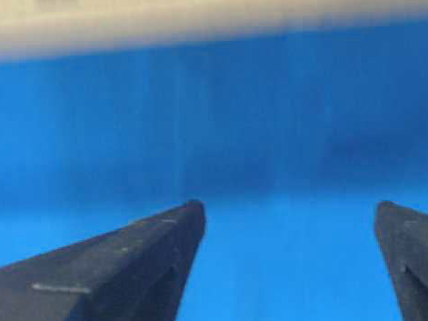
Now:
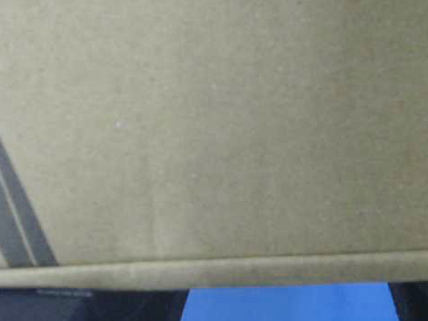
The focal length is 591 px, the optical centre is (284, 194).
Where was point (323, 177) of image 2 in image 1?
out of view
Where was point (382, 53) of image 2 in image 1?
out of view
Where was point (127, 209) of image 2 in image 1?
out of view
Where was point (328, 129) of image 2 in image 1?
out of view
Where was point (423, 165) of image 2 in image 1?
out of view
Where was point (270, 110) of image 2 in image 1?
out of view
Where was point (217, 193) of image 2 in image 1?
out of view
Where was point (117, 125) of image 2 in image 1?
out of view
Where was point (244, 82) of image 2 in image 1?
out of view
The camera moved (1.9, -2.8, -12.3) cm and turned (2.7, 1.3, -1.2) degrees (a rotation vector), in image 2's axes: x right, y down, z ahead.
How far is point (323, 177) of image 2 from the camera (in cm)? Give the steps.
In image 1: out of view, so can't triangulate
Depth by eye ≈ 9.0 cm
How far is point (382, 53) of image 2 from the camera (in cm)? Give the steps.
In image 1: out of view, so can't triangulate
Depth by eye ≈ 8.3 cm
